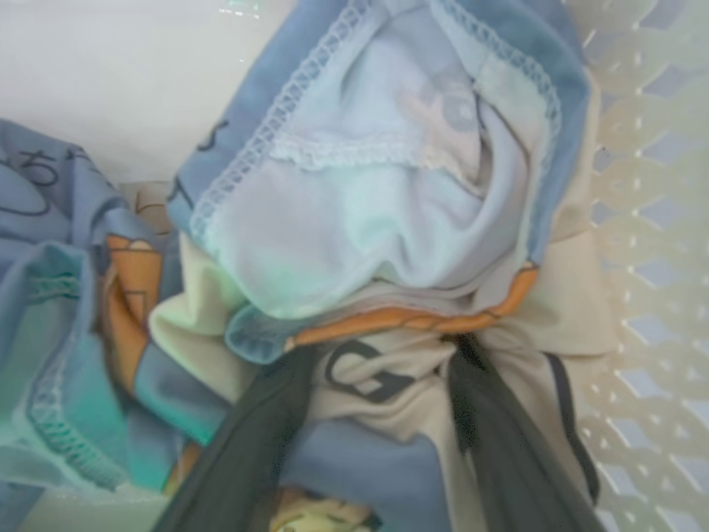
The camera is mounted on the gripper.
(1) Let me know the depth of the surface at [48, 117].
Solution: 113 mm.
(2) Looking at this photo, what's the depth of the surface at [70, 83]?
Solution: 111 mm.
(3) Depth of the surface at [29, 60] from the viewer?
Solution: 106 mm.
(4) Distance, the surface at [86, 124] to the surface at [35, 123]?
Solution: 14 mm.
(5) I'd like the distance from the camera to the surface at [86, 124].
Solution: 115 mm.
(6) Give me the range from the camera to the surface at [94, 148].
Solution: 117 mm.
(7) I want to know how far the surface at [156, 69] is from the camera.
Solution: 112 mm.
